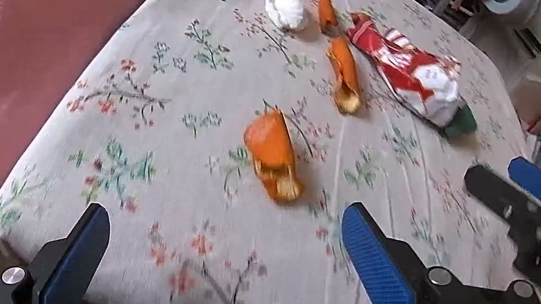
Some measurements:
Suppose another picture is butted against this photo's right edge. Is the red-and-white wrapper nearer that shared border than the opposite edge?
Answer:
yes
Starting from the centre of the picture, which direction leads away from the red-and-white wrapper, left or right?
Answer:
left
